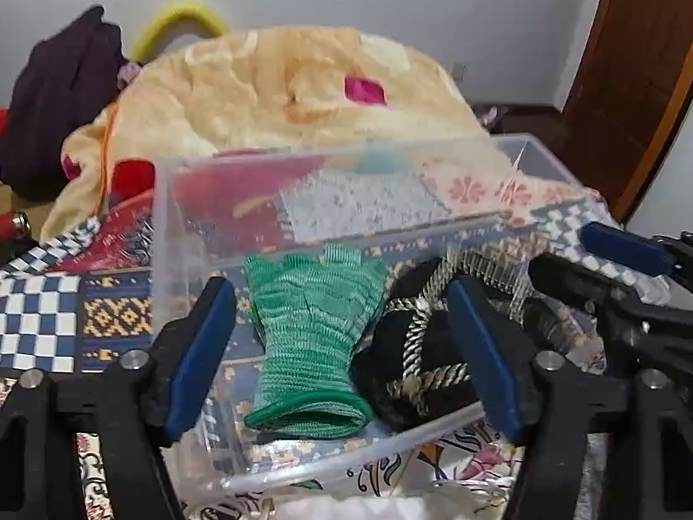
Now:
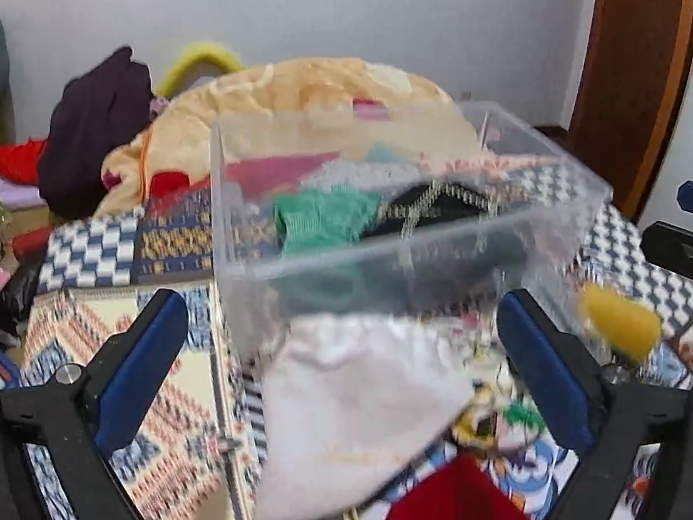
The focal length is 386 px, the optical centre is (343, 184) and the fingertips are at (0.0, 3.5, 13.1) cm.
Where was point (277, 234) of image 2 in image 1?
[254, 325]
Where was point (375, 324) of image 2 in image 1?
[384, 508]
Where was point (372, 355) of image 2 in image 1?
out of view
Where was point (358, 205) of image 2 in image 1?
[360, 290]
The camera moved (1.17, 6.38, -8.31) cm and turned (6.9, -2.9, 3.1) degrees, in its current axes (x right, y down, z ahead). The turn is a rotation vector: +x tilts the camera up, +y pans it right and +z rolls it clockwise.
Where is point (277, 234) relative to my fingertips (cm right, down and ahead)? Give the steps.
Same point in image 1: (254, 325)
Lens distortion: small
Corrected for the turn = (254, 325) rotated by (-6.9, 2.9, -3.1) degrees = (279, 383)
Shift in y = 383 - 234 = 149 px
Pixels from centre = 383 - 184 = 199 px
Depth = (focal length * move down - pixels from centre * move ahead) / shift = (386 * 6.38 - 199 * (-8.31)) / 149 = (2462.68 - (-1653.69)) / 149 = 4116.37 / 149 = 27.6 cm
Right of the camera = (x - centre x) * depth / focal length = (277 - 343) * 27.6 / 386 = -4.7 cm
Down from the camera = (y - centre y) * depth / focal length = (234 - 184) * 27.6 / 386 = 3.6 cm
Offset = (right, down, depth) - fingertips = (-4.7, 3.6, 27.6) - (0.0, 3.5, 13.1) = (-4.7, 0.1, 14.5) cm
Would closing now pinch that exact spot? no
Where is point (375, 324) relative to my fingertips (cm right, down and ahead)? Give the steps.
Same point in image 1: (384, 508)
Lens distortion: too large to triangulate
Depth by eye ~ 17.0 cm
Right of the camera ~ 1.5 cm
Down from the camera ~ 6.4 cm
Offset = (right, down, depth) - fingertips = (1.5, 6.4, 17.0) - (0.0, 3.5, 13.1) = (1.5, 2.9, 3.9) cm
Would closing now pinch that exact spot? no
